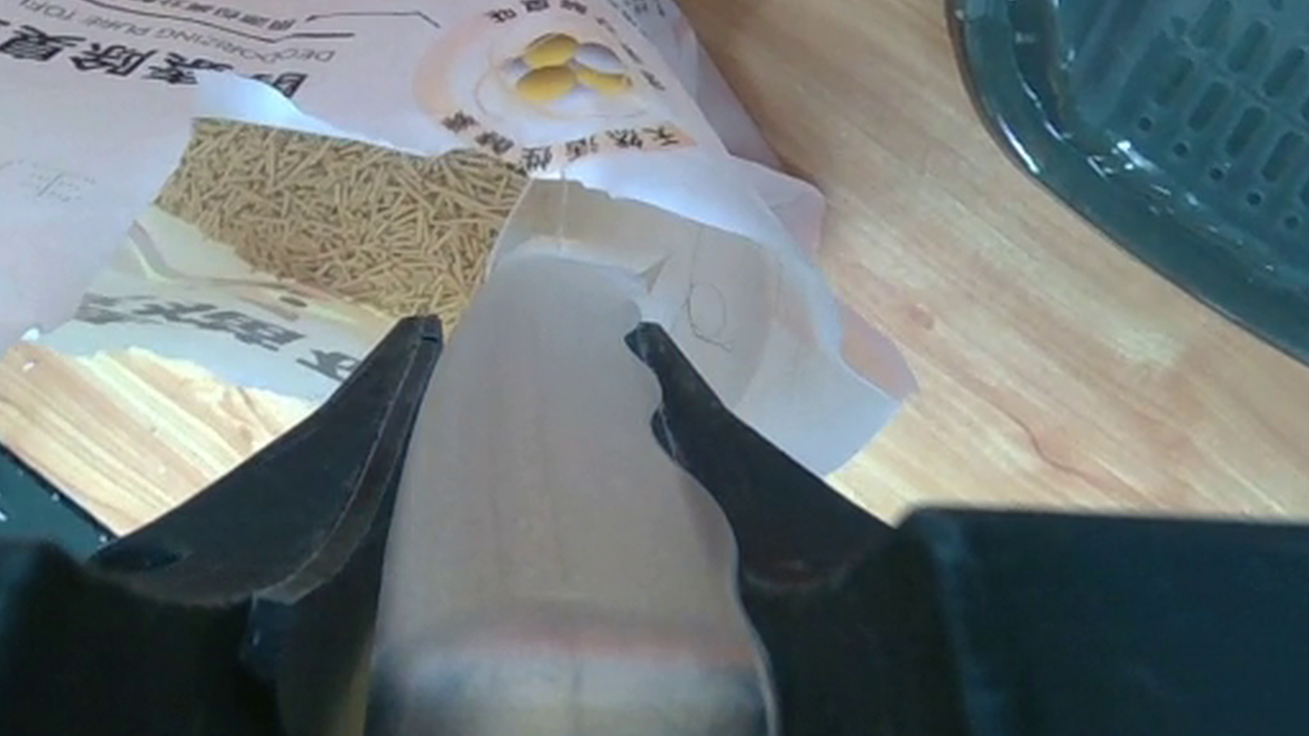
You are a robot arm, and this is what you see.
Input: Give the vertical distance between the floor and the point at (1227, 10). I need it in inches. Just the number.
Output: 2.9
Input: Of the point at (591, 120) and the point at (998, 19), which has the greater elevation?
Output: point at (591, 120)
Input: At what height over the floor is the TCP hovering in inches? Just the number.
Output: 8.6
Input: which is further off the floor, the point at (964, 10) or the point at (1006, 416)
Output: point at (964, 10)
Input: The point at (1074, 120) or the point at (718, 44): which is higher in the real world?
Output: point at (1074, 120)
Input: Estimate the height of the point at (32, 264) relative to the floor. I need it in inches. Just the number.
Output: 10.0
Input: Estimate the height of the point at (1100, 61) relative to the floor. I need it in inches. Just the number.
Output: 3.2
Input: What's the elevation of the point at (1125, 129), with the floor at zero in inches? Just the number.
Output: 3.0
